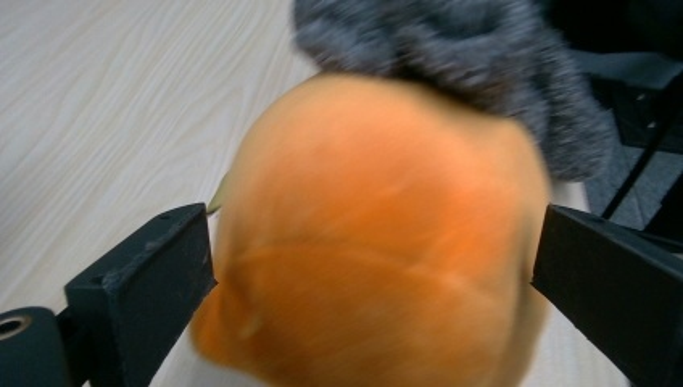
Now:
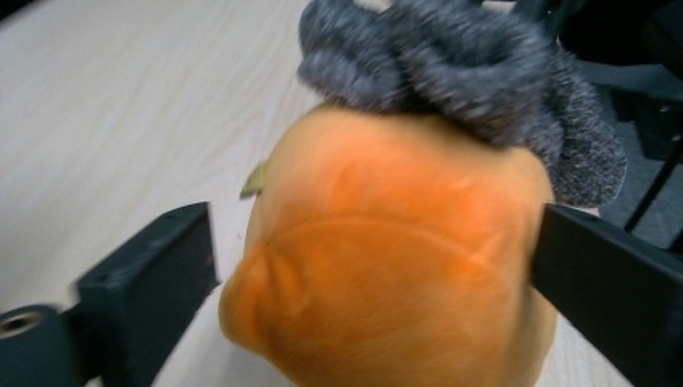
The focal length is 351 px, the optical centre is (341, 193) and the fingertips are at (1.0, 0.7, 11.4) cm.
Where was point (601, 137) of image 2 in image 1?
[587, 112]
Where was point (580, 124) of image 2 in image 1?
[566, 101]
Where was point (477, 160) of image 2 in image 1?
[470, 129]
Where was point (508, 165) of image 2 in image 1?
[501, 137]
